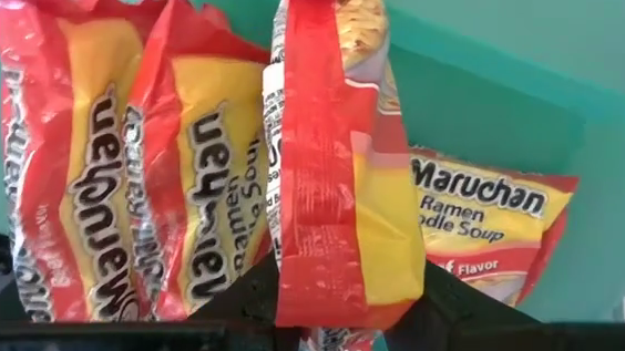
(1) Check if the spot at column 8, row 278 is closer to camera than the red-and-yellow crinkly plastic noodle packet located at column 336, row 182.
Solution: No.
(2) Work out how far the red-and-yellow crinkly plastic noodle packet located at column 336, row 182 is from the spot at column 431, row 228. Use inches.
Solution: About 4.4 inches.
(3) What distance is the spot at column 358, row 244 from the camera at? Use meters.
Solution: About 0.067 meters.
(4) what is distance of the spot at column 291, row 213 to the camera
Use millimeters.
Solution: About 67 millimeters.
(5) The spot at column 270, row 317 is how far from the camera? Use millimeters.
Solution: About 60 millimeters.
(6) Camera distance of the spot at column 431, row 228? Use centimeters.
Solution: About 16.6 centimeters.
